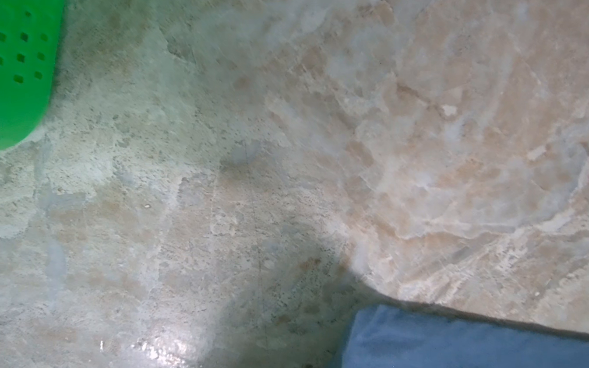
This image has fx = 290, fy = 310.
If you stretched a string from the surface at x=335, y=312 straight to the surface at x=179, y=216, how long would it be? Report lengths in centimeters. Just about 9.9 cm.
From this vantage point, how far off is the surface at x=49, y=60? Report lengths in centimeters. The depth is 14.3 cm.
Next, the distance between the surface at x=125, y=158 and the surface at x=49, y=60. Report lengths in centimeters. It comes to 4.9 cm.
